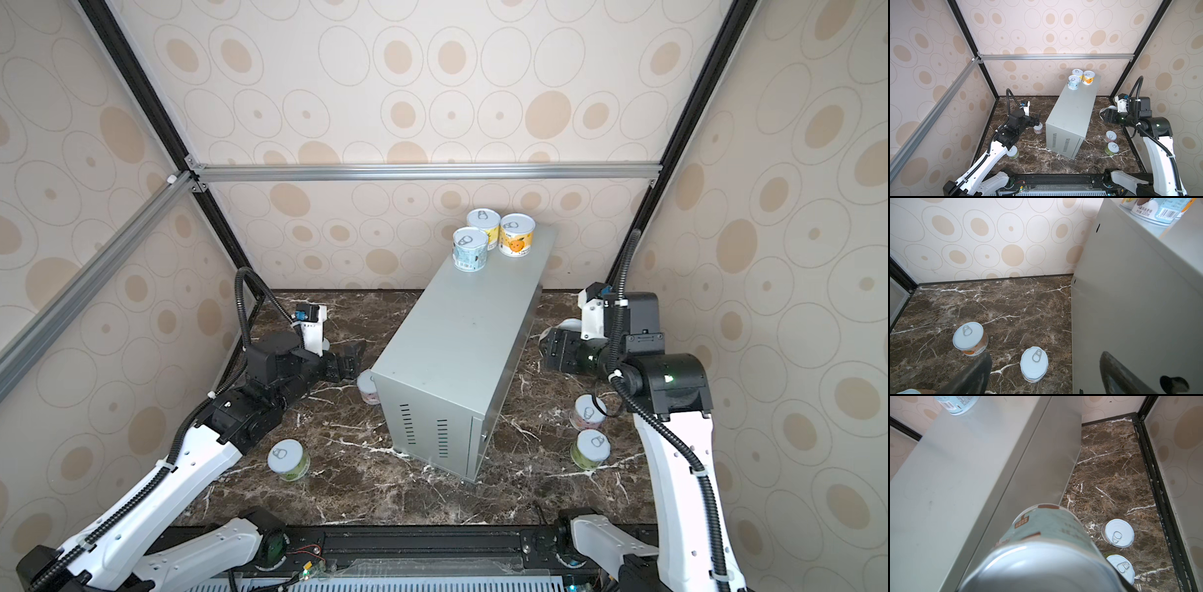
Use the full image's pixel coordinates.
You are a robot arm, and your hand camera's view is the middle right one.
Where's the orange-labelled can at pixel (969, 338) relative to the claw, left or right?
Relative to the end effector, the orange-labelled can at pixel (969, 338) falls on the left.
Where's the pink can at pixel (1034, 364) relative to the claw, left or right?
Relative to the end effector, the pink can at pixel (1034, 364) falls on the left.
How far does the TCP still need to travel forward to reach the level of the orange-labelled can at pixel (969, 338) in centimeters? Roughly is fine.
The forward distance from the fingertips along the gripper's pointing direction to the orange-labelled can at pixel (969, 338) is 16 centimeters.
How far should the end effector advance along its axis to be level with the pink can at pixel (1034, 364) in centimeters? Roughly is fine.
Looking down the gripper's axis, the fingertips are behind the pink can at pixel (1034, 364) by 12 centimeters.
